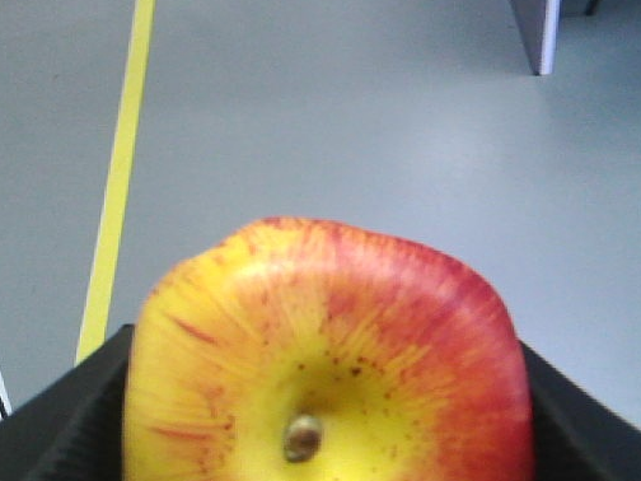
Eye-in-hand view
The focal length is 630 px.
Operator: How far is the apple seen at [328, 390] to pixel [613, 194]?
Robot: 129.8 cm
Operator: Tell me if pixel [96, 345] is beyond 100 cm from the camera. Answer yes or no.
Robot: Yes
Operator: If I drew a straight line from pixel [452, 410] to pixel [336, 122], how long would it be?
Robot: 142.0 cm
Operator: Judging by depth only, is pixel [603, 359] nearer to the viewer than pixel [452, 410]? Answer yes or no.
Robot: No
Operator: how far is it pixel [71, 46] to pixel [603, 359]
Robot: 160.5 cm
